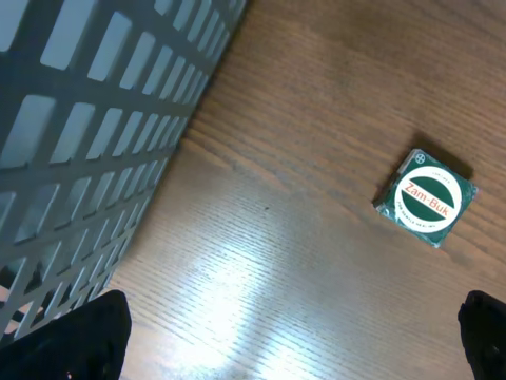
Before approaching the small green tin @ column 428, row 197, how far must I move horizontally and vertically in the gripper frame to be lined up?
right by 4.6 inches / down by 2.4 inches
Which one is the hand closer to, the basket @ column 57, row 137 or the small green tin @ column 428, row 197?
basket
